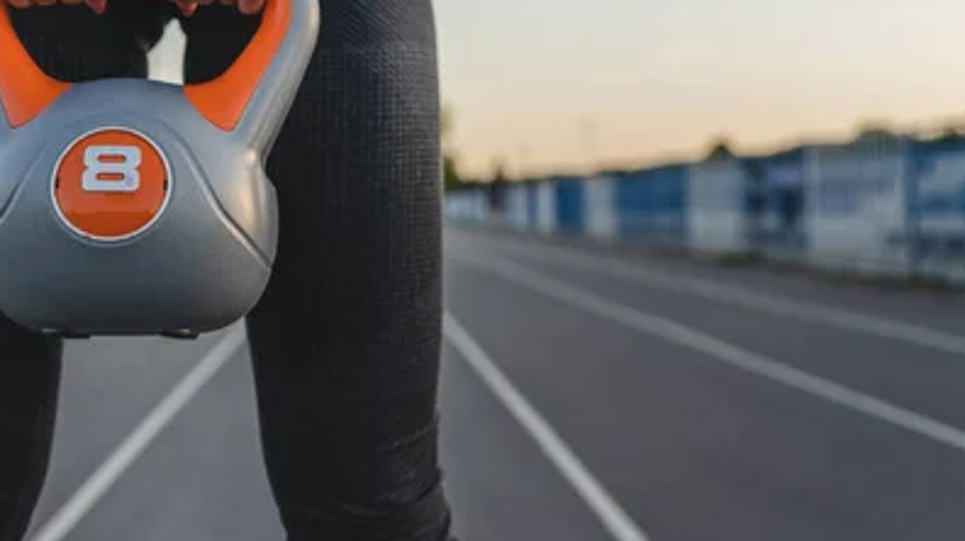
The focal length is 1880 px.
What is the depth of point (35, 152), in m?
1.114
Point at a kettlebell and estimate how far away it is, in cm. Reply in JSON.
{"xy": [127, 171], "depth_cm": 110.1}
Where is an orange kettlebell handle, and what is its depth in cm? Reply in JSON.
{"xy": [47, 88], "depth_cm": 116.0}
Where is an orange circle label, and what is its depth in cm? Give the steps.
Pixel: (110, 183)
Edge pixels: (57, 210), (162, 159)
Apparent size = √((162 - 57)² + (210 - 159)²) = 117 px
Real size ≈ 6.8 cm
Distance from the camera = focal length × real size / apparent size = 1880 × 6.8 / 117 = 109.3 cm
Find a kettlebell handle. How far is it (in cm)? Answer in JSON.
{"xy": [215, 98], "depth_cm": 114.4}
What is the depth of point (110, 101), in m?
1.126
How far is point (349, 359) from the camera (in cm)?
125.4
